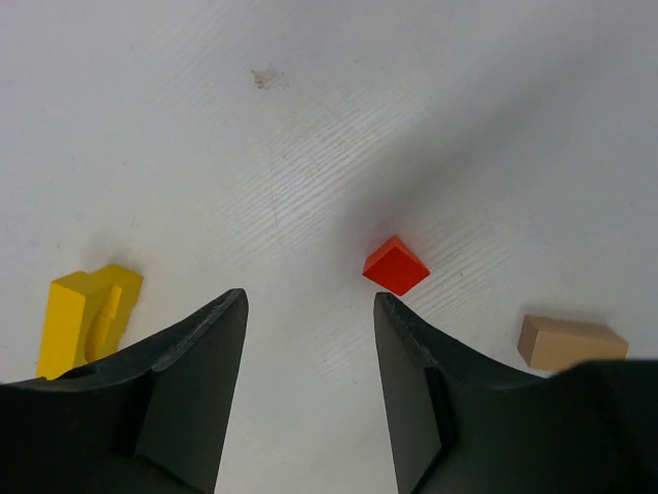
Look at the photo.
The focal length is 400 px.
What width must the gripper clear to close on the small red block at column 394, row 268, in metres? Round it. About 0.03 metres
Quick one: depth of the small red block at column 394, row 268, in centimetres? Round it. About 24 centimetres
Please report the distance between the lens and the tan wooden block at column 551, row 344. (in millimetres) About 230 millimetres
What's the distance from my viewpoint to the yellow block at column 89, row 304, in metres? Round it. About 0.25 metres
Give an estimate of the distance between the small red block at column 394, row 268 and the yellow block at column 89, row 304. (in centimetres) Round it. About 19 centimetres
